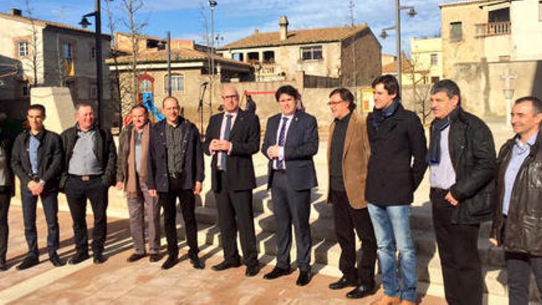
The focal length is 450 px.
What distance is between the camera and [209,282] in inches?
192

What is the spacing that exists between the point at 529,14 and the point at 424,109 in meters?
10.1

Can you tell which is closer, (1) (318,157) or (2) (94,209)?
(2) (94,209)

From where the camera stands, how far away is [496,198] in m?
3.32

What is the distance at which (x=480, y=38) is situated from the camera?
1362 inches

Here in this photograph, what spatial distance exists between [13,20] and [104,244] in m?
34.6

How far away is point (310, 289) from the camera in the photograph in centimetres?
457

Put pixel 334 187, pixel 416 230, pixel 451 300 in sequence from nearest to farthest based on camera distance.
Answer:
pixel 451 300, pixel 334 187, pixel 416 230

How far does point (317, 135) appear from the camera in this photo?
15.3 ft

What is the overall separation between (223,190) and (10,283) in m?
2.57

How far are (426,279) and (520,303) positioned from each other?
4.65 feet

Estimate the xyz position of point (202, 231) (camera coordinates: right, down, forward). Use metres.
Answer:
(-0.98, 1.13, 6.47)

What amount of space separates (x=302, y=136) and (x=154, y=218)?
89.7 inches

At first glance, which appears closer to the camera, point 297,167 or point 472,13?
point 297,167

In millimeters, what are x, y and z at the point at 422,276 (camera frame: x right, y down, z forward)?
(1548, 1269, 4625)

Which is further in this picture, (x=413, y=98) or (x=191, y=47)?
(x=191, y=47)

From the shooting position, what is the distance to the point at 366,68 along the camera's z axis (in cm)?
4166

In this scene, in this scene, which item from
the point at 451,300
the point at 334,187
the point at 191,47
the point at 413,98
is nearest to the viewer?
the point at 451,300

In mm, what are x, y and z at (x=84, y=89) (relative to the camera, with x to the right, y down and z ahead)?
(-15043, -5056, 36500)

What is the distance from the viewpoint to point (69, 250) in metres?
6.18

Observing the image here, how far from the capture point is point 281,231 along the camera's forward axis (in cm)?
494

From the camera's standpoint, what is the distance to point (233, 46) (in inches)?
1607

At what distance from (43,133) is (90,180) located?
0.79m
